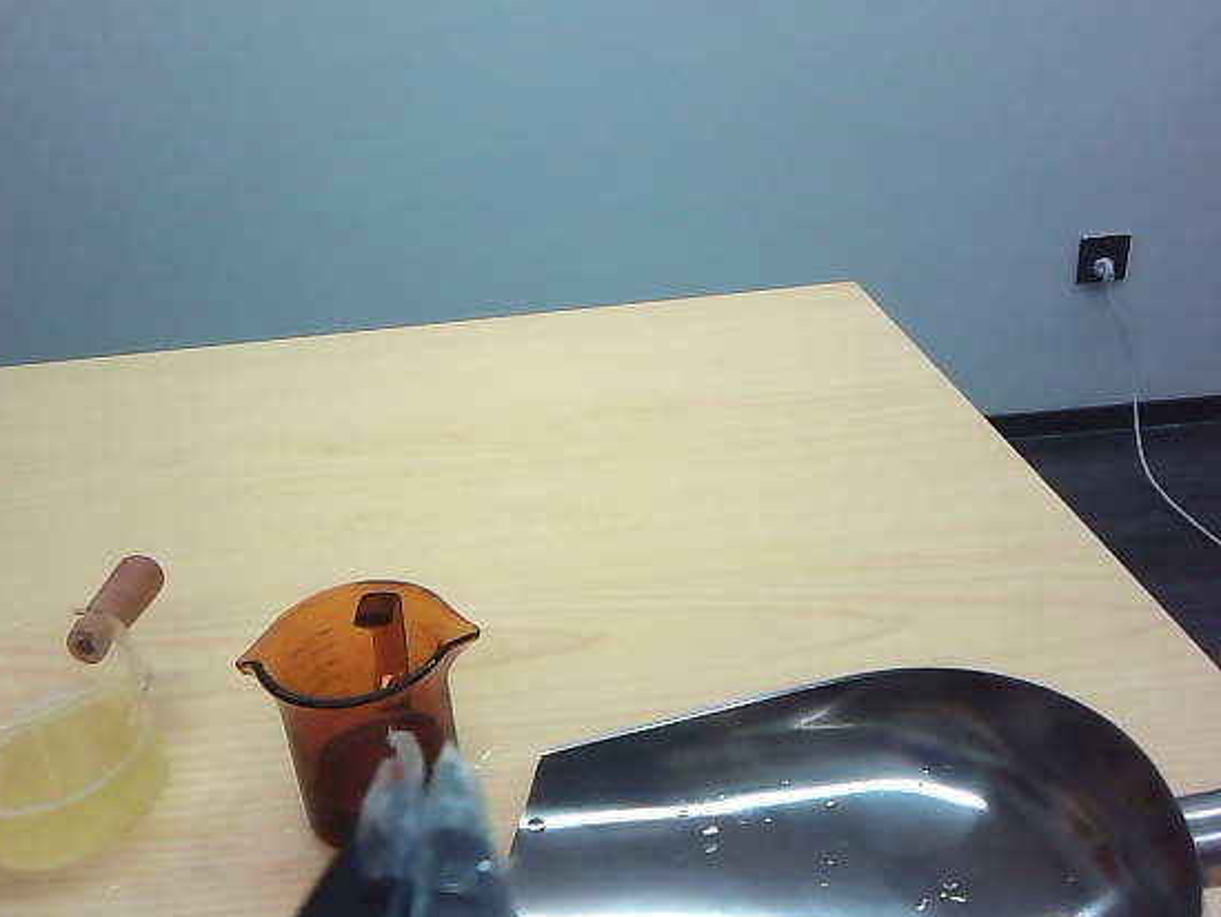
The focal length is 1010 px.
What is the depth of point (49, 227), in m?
1.694
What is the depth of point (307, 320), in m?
1.775
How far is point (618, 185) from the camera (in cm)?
172.2
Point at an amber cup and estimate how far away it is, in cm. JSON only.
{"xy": [356, 660], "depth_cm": 33.3}
